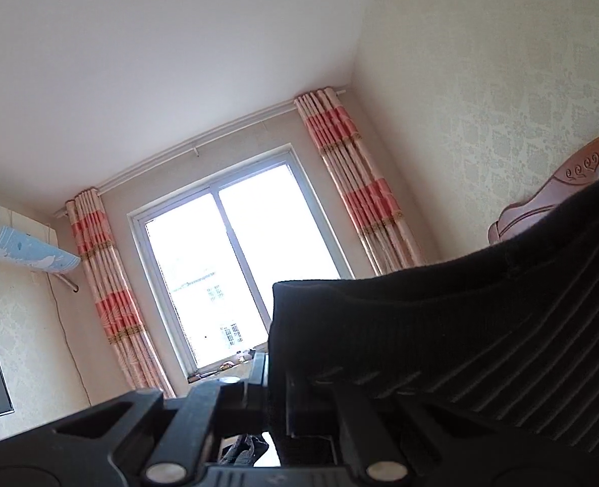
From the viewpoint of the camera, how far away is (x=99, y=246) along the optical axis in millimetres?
2617

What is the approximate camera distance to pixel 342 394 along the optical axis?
0.094 metres

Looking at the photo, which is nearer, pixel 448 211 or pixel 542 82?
pixel 542 82

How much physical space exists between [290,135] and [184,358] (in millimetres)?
1924

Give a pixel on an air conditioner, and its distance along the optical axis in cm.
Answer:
(18, 235), 175.4 cm

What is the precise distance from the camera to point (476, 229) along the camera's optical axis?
6.894ft

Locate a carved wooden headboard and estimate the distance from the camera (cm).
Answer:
(548, 200), 130.0 cm

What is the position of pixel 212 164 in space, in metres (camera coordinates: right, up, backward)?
(-0.683, 0.638, -2.905)

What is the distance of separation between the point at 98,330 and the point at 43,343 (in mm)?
538

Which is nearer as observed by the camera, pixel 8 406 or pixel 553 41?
pixel 553 41

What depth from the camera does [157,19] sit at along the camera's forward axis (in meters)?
1.607

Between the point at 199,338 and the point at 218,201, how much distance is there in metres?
1.085

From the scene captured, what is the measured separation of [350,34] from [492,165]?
138.7cm

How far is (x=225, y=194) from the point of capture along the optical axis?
2968mm

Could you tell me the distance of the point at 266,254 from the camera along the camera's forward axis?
2.862 m

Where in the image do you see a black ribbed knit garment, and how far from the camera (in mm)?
[507,337], 138 mm

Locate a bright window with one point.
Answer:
[225, 262]

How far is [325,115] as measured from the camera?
2839mm

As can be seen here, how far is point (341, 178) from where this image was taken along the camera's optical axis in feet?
8.976

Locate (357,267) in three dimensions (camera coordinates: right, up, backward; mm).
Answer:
(426, -171, -2742)
